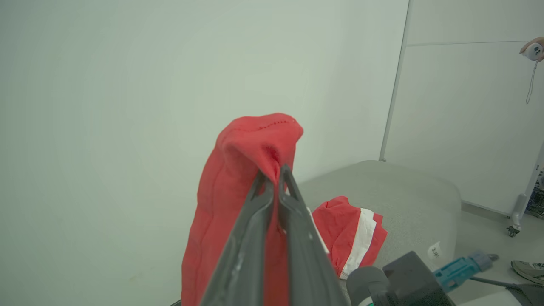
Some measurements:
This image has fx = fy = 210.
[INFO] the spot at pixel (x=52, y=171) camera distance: 36.5 cm
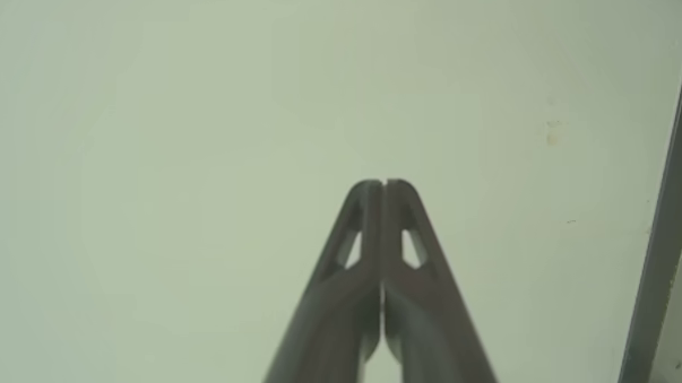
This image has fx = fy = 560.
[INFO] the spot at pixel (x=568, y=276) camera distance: 73.8 cm
